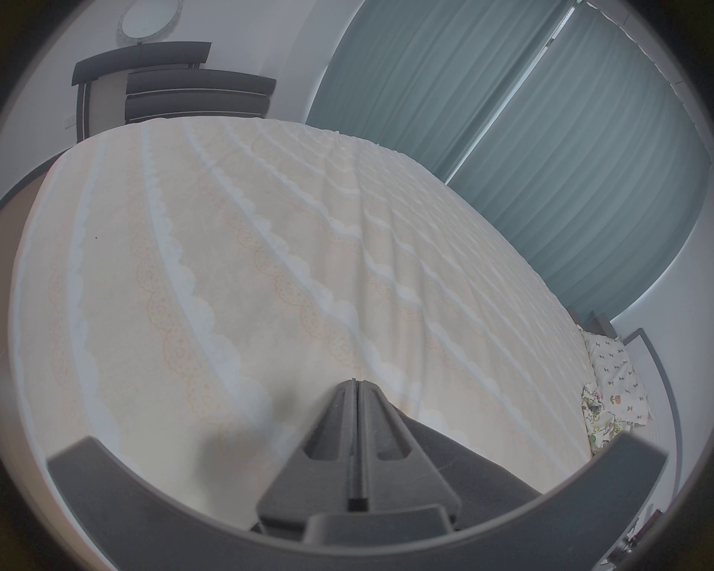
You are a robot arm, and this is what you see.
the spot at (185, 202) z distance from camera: 130 millimetres.
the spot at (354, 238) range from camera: 197 millimetres.
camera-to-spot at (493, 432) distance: 128 millimetres.
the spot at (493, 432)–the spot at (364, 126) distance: 1997 millimetres.
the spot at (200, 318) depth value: 91 millimetres.
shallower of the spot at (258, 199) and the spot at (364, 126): The spot at (258, 199).
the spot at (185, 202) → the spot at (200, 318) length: 120 millimetres.
